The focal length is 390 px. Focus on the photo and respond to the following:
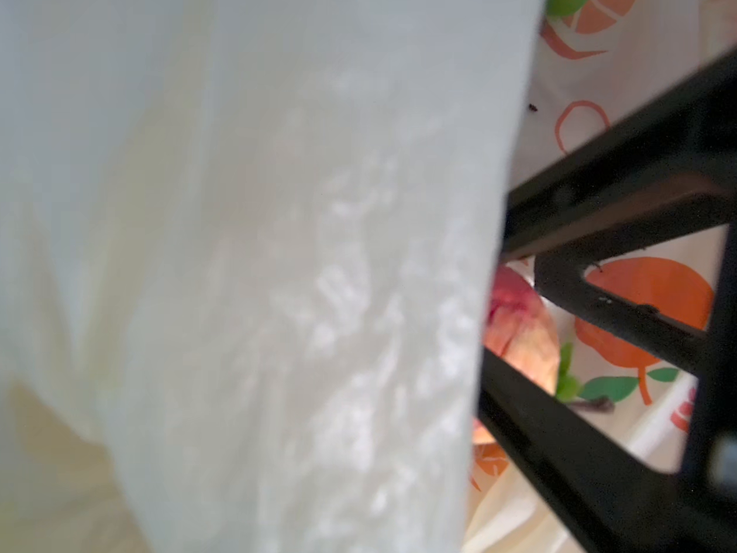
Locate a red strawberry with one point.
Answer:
(520, 323)

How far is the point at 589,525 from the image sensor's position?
6.3cm

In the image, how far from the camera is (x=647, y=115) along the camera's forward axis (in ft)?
0.213

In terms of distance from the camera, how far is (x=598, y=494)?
64 mm

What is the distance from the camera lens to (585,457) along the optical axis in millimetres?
70

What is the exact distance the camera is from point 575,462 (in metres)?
0.070

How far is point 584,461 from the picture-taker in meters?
0.070
